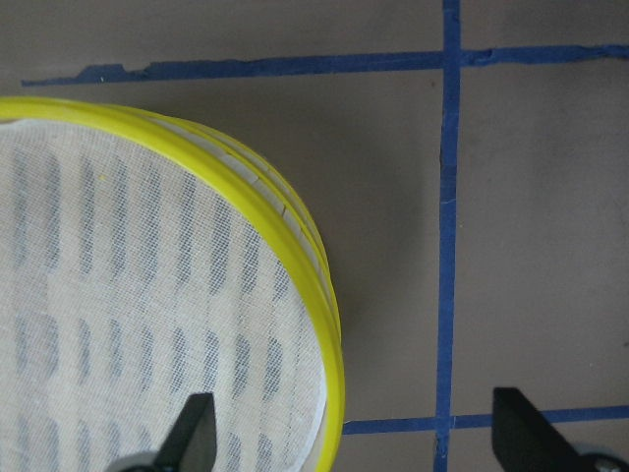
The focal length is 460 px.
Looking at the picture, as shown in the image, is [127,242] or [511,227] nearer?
[127,242]

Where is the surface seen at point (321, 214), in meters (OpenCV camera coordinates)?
(0.003, -0.013, 0.280)

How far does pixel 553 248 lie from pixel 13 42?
342 mm

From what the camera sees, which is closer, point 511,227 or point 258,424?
point 258,424

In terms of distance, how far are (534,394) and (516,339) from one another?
0.044 m

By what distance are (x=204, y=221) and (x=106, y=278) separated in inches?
1.99

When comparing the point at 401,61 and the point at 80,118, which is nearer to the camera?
the point at 80,118

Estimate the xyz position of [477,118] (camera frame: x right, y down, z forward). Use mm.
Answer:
(95, -69, 270)

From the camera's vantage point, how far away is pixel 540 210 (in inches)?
11.14

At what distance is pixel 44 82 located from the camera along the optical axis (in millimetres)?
259

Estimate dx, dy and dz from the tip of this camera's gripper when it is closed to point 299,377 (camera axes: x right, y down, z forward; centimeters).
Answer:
(-2.0, 0.6, 4.6)

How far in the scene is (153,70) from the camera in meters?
0.259

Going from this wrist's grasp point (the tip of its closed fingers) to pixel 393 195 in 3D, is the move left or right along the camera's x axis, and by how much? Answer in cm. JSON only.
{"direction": "right", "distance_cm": 3.5}

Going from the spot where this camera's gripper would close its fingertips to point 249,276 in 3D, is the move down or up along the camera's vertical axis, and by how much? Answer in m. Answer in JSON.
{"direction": "up", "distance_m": 0.040}

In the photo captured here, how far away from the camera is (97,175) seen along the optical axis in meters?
0.188

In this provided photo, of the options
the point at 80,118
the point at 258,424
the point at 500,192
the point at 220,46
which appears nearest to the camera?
the point at 80,118

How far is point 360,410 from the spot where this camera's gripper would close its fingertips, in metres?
0.162

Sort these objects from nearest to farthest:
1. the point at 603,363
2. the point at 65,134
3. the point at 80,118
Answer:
the point at 80,118, the point at 65,134, the point at 603,363

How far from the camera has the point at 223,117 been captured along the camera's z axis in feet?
0.872

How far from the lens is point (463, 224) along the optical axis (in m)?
0.284

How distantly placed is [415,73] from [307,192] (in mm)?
93

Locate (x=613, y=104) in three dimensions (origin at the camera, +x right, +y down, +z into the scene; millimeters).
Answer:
(177, -78, 270)

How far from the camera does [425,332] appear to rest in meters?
0.299

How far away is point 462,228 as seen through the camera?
0.932ft

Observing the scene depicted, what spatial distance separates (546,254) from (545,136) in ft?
0.241

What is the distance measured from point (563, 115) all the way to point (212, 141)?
8.18 inches

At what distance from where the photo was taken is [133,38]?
0.256 m
